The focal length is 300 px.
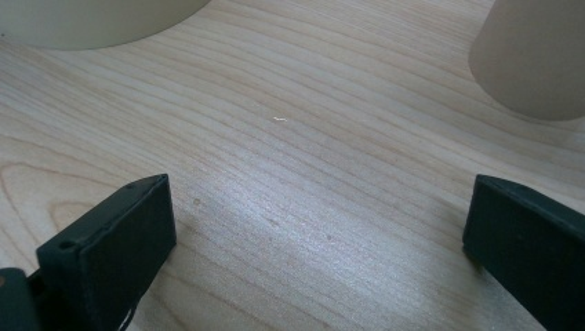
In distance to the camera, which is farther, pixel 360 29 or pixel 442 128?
pixel 360 29

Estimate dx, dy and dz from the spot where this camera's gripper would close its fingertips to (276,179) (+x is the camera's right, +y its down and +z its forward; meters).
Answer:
(-0.014, -0.001, -0.004)

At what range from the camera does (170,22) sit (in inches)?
5.54

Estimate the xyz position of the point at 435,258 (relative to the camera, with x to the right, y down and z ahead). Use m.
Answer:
(0.046, 0.030, 0.095)

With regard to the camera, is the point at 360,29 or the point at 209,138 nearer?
the point at 209,138

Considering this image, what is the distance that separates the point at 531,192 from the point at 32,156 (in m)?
0.162

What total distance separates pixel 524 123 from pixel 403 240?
71 mm

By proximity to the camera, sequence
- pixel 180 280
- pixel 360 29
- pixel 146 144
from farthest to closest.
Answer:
pixel 360 29, pixel 146 144, pixel 180 280

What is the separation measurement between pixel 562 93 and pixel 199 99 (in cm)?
13.4

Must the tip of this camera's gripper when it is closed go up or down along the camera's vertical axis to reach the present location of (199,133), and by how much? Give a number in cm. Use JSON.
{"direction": "up", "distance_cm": 1.9}

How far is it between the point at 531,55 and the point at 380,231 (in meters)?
0.079

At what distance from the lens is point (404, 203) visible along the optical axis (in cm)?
10.3

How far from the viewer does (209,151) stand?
0.372 feet

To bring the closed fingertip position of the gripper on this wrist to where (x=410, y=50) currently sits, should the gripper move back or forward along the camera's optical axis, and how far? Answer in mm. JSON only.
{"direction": "forward", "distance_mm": 22}

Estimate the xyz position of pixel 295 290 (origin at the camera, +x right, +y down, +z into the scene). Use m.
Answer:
(0.001, 0.038, 0.092)

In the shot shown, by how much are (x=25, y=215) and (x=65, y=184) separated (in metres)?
0.016

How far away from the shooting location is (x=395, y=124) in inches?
4.61

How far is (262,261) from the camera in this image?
0.096 m

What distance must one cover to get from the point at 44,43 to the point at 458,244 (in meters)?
0.186

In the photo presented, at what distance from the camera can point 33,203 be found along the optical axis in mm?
106

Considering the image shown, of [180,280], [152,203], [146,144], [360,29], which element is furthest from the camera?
[360,29]

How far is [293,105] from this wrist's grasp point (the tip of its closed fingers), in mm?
33

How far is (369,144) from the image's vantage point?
114mm

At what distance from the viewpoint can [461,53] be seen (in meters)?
0.133

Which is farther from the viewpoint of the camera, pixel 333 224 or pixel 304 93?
pixel 304 93

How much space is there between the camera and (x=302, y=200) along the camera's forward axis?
104 millimetres

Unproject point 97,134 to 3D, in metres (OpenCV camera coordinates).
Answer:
(-0.077, -0.012, 0.117)
